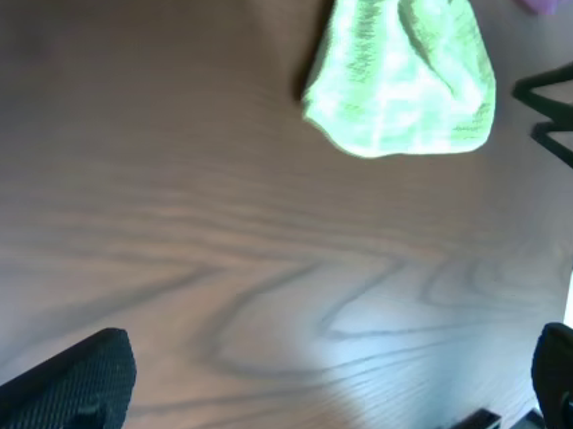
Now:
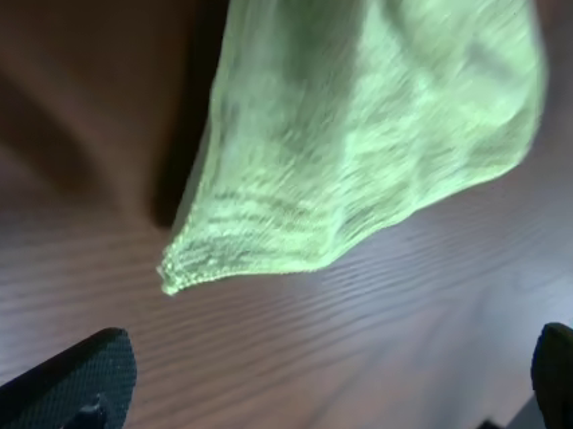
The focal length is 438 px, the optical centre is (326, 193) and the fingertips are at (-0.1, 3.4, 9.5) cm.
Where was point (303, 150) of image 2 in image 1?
[364, 71]
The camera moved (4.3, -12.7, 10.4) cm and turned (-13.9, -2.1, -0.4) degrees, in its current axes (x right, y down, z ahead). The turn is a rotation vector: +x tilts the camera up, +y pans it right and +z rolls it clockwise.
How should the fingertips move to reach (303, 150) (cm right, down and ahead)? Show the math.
Same point in image 1: (364, 71)
Lens distortion: small
Without the rotation = (364, 71) rotated by (13.9, 2.1, 0.4) degrees = (387, -55)
Disparity in y = -55 - 150 = -205 px
Pixels from centre = -55 - 193 = -248 px
Depth = (focal length · move down - pixels from centre · move ahead) / disparity = (438 · (-12.7) - (-248) · 10.4) / (-205) = (-5562.6 - (-2579.2)) / (-205) = -2983.4 / (-205) = 14.6 cm
Right of the camera = (x - centre x) · depth / focal length = (303 - 326) · 14.6 / 438 = -0.8 cm
Down from the camera = (y - centre y) · depth / focal length = (150 - 193) · 14.6 / 438 = -1.4 cm
From the fingertips = (right, down, depth) - fingertips = (-0.8, -1.4, 14.6) - (-0.1, 3.4, 9.5) = (-0.7, -4.8, 5.1) cm
Between the fingers? no
